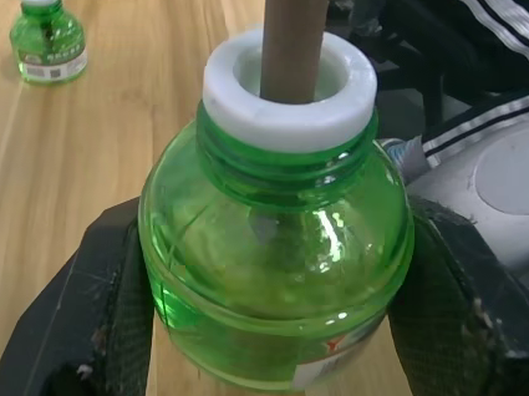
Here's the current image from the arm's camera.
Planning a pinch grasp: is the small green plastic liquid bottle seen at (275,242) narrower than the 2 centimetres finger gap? No
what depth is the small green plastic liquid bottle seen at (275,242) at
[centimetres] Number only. 6.6
